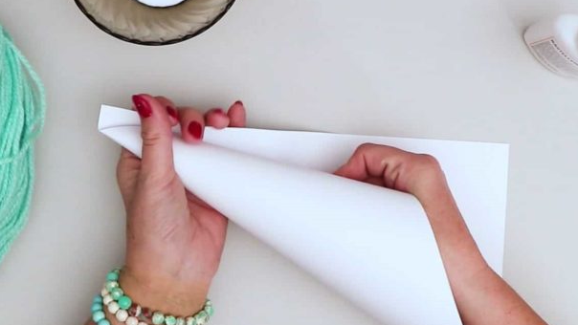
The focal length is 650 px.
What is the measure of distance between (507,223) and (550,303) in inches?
4.1

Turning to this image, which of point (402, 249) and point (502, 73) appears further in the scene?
point (502, 73)

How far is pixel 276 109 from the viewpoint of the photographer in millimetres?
729

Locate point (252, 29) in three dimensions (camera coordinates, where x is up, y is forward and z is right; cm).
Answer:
(15, 73, -4)

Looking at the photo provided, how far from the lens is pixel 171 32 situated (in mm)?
650

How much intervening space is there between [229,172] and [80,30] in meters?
0.25

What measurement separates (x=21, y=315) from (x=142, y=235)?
0.64 ft

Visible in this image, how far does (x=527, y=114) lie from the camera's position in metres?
0.76

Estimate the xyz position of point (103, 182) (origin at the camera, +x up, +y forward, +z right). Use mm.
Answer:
(-21, 711, -203)

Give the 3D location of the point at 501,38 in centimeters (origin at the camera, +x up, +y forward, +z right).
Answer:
(14, 76, 25)

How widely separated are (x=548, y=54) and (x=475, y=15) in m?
0.09

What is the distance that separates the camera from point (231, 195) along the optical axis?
2.04 feet

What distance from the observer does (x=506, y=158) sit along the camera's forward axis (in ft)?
2.48

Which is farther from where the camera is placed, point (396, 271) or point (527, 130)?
point (527, 130)

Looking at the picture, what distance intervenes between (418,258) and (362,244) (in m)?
0.05

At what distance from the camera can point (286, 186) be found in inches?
24.6

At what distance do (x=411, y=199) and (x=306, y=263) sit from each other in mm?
121

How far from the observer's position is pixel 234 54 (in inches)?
28.5

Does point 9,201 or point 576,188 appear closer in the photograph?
point 9,201

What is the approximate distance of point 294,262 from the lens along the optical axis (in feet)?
2.19

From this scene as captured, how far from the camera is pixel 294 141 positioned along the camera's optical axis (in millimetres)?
717
